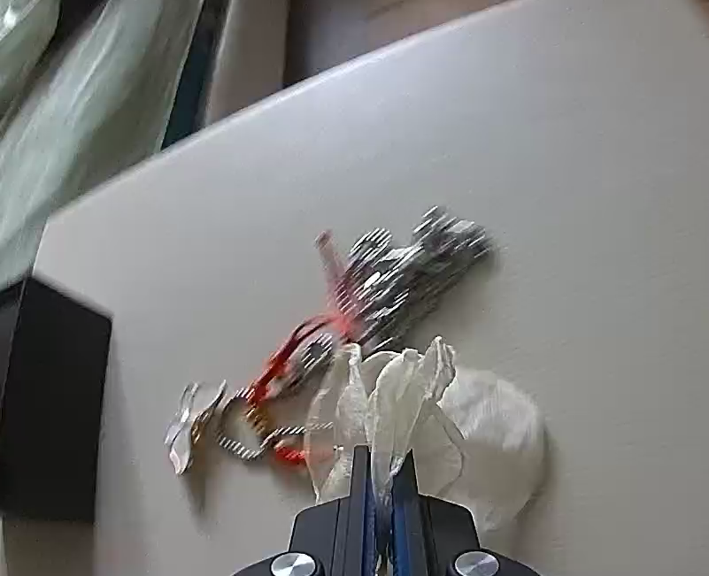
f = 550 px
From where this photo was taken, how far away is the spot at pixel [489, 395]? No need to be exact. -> 16 centimeters.
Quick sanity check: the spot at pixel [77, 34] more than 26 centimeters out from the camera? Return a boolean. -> True
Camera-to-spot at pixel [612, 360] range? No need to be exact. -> 15 centimeters.
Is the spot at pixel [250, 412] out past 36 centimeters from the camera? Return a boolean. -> False
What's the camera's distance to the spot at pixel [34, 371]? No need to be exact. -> 23 centimeters.
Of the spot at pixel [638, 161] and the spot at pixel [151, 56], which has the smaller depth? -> The spot at pixel [638, 161].
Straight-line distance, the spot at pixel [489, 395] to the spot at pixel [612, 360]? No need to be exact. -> 4 centimeters.
